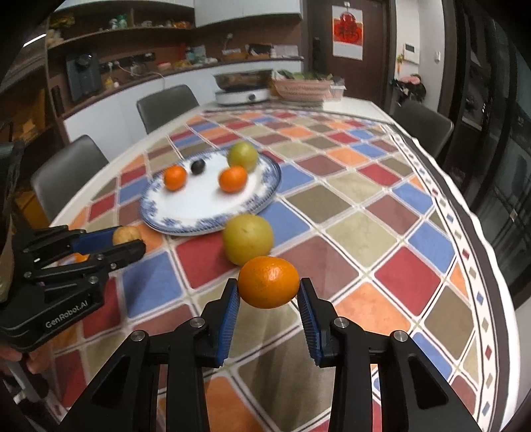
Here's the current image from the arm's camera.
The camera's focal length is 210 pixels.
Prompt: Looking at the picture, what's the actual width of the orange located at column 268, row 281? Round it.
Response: About 4 cm, judging by the image.

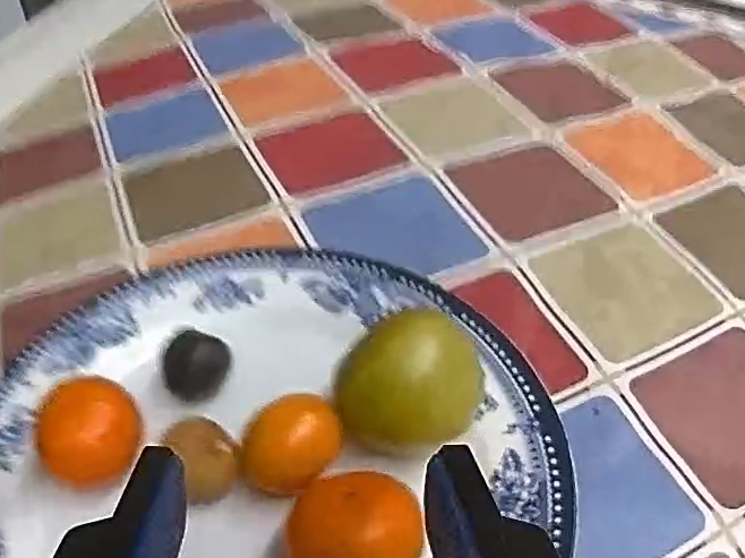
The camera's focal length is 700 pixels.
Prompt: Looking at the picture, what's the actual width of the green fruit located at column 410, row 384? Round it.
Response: About 5 cm, judging by the image.

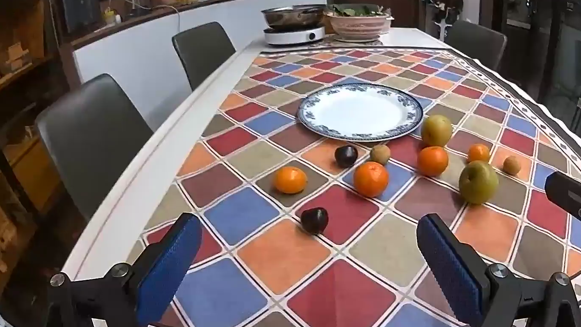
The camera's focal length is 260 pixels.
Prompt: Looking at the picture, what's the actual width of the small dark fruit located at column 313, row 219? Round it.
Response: About 3 cm, judging by the image.

